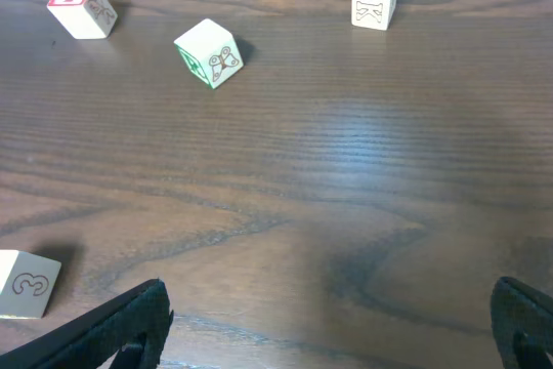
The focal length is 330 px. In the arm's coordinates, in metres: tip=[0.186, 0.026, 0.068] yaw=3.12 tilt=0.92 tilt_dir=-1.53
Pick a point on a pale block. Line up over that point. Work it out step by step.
Pale block: pixel (87, 16)
Spot straight below the gripper: (336, 328)
Offset right in the image ≈ -0.192 m
Offset up in the image ≈ 0.220 m
Image right, in the arm's axes = (cos(yaw), sin(yaw)) = (cos(3.12), sin(3.12)) = (-1.000, 0.022)
Image up, in the arm's axes = (-sin(yaw), cos(yaw)) = (-0.022, -1.000)
Move = offset right × image right + offset up × image up = -0.192 × (-1.000, 0.022) + 0.220 × (-0.022, -1.000) = (0.187, -0.224) m
New position = tip + move = (0.186, 0.026) + (0.187, -0.224) = (0.373, -0.198) m
Length of the move = √(0.187² + (-0.224)²) = 0.292 m
Lined up before the move (within 0.02 m)? 0.292 ≥ 0.02, so no
